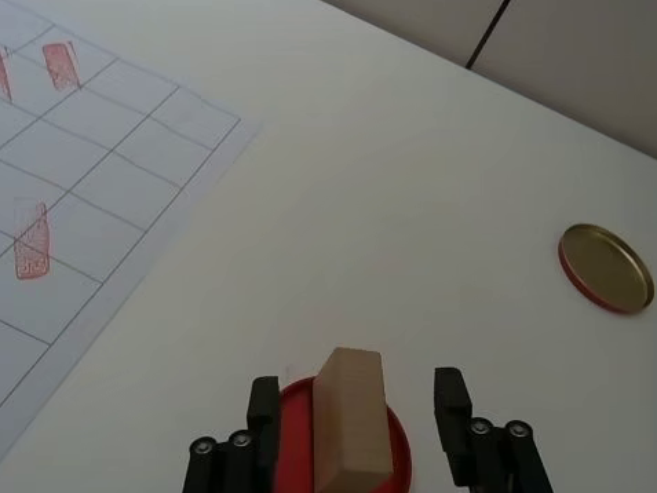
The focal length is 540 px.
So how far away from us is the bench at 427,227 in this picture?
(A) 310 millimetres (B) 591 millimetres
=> (A)
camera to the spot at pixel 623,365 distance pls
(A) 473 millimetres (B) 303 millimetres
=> (B)
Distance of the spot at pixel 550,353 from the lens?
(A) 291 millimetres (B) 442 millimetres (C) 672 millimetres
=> (A)
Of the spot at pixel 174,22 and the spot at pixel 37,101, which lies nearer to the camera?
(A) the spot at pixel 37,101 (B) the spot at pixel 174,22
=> (A)
